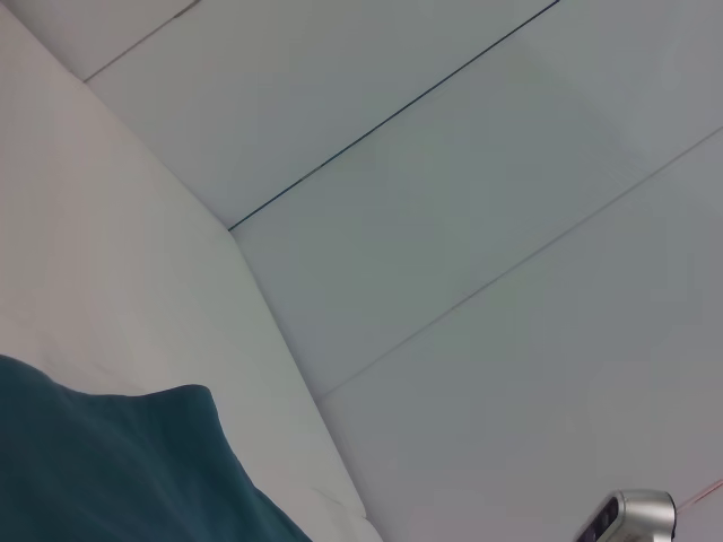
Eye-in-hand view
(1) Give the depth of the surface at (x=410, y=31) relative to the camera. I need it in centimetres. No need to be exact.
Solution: around 110 cm
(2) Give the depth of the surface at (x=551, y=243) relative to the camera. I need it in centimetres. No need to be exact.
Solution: around 102 cm
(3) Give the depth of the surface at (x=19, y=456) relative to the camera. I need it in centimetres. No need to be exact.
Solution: around 34 cm
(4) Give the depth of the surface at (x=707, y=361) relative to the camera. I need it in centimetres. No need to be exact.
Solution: around 85 cm
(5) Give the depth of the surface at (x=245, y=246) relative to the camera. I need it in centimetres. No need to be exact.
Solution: around 122 cm
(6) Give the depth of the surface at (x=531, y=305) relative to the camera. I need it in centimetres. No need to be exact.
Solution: around 98 cm
